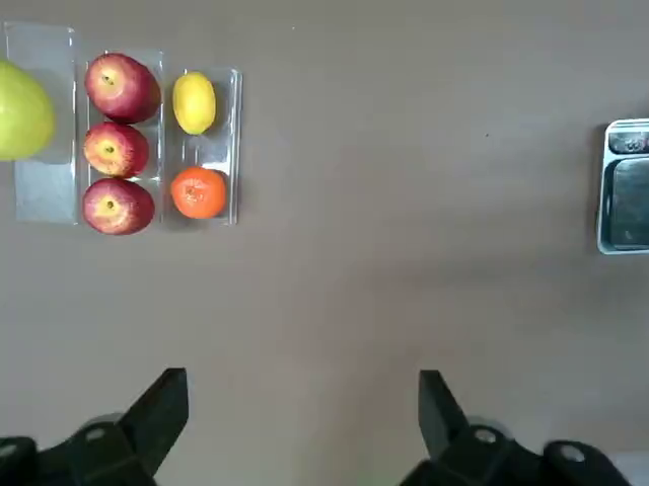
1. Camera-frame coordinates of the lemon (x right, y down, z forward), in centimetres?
(-17.9, -19.8, 53.1)
